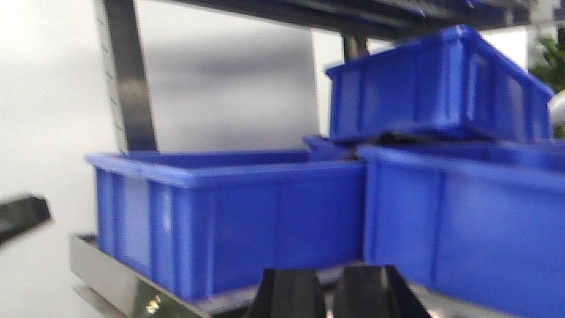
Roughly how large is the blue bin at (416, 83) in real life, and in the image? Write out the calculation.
Physical size ~ 48.4 cm
Opposite edges: (332, 83), (541, 83)
Size in the image = 541 - 332 = 209 px
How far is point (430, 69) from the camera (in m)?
0.909
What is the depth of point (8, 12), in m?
0.891
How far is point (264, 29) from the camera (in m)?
1.218
